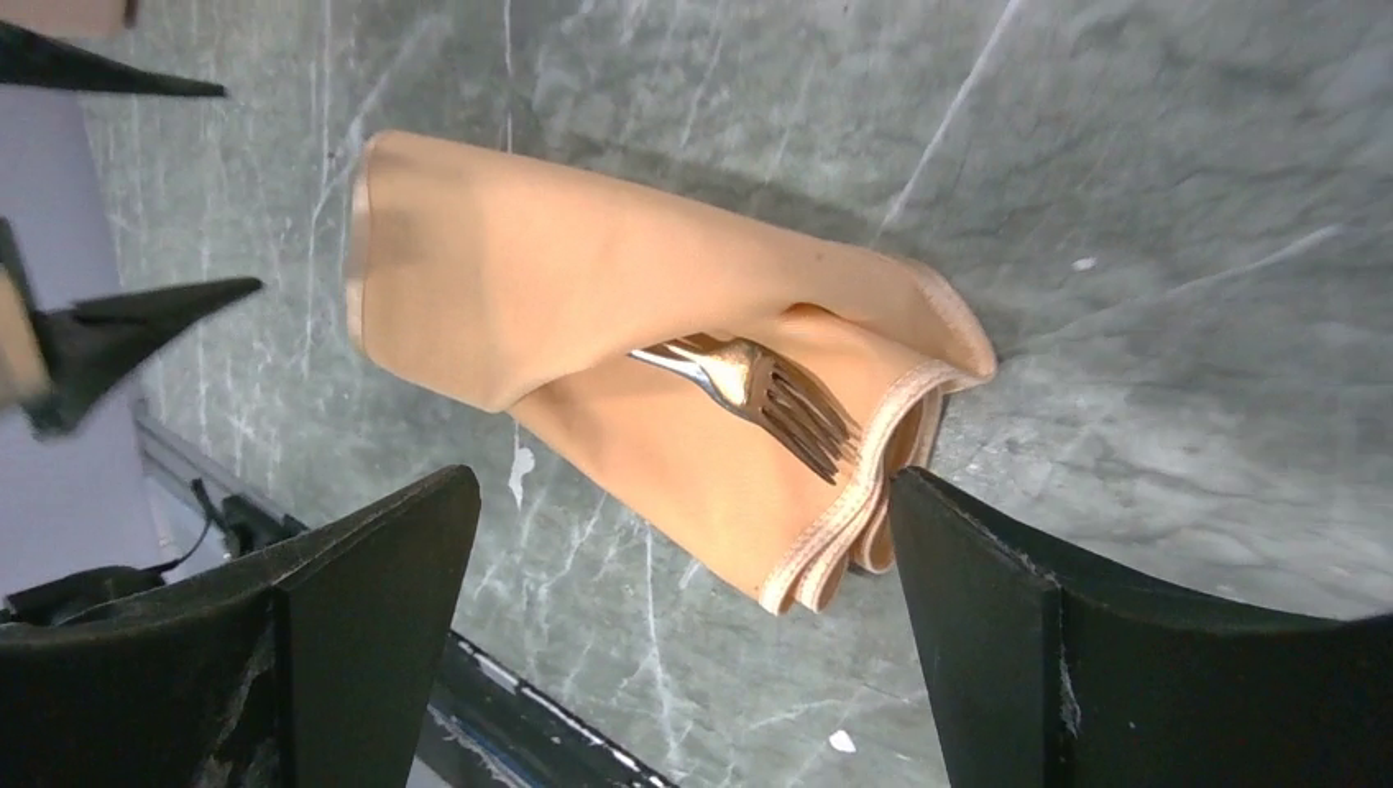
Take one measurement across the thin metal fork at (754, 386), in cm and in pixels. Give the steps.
Physical size ≈ 6.3 cm
Edges: (679, 338), (853, 450)
Size in the image = sqrt((853 - 679)^2 + (450 - 338)^2) = 207 px
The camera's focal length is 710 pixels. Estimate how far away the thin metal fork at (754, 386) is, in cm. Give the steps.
Depth = focal length * physical size / size in the image = 710 * 6.3 / 207 = 21.6 cm
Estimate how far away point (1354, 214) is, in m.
0.142
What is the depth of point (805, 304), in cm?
20.0
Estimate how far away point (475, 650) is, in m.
0.393
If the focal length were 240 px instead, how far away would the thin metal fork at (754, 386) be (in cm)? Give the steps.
Depth = focal length * physical size / size in the image = 240 * 6.3 / 207 = 7.3 cm
